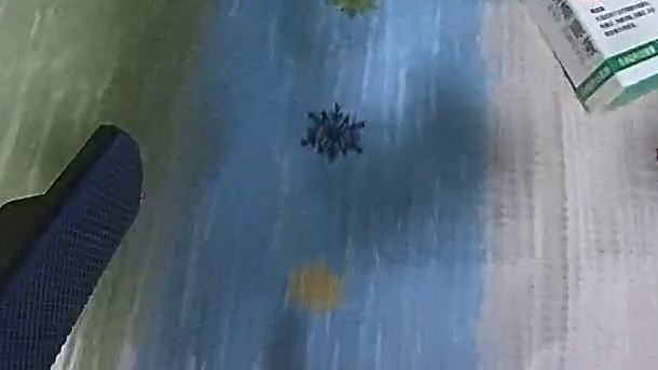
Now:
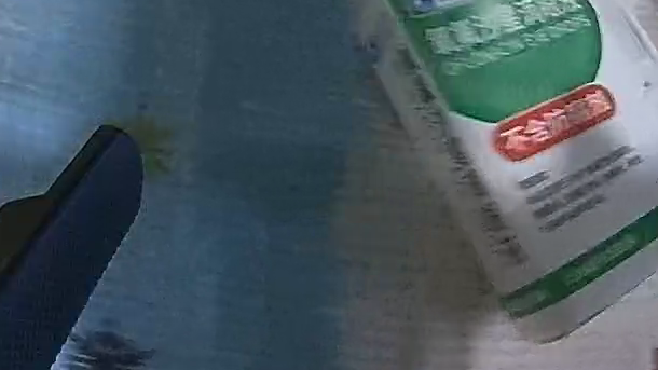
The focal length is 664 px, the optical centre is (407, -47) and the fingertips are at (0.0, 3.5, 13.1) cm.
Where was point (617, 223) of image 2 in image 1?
[644, 39]
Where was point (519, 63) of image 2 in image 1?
out of view
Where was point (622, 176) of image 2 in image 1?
[644, 16]
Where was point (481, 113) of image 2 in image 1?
out of view
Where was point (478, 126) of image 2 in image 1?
out of view
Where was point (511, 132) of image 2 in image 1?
out of view
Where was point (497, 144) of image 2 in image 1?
out of view
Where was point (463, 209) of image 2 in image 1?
[555, 30]
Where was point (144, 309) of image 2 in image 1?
[360, 94]
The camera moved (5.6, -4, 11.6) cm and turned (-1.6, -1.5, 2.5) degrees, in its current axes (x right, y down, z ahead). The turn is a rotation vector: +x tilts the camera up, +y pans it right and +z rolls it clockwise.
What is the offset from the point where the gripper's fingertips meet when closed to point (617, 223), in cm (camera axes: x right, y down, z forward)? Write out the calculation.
Same point in image 1: (644, 39)
Lens distortion: too large to triangulate
Depth by eye ≈ 14.2 cm
Right of the camera ≈ 5.0 cm
Down from the camera ≈ 6.4 cm
Offset = (right, down, depth) - fingertips = (5.0, 6.4, 14.2) - (0.0, 3.5, 13.1) = (5.0, 2.9, 1.1) cm
Between the fingers? no
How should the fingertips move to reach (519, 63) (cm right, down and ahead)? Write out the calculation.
Same point in image 1: out of view, so can't triangulate
Depth by eye ≈ 16.4 cm
Right of the camera = (x - centre x) * depth / focal length = (519 - 407) * 16.4 / 664 = 2.8 cm
Down from the camera = (y - centre y) * depth / focal length = (63 - (-47)) * 16.4 / 664 = 2.7 cm
Offset = (right, down, depth) - fingertips = (2.8, 2.7, 16.4) - (0.0, 3.5, 13.1) = (2.8, -0.8, 3.3) cm
Between the fingers? no
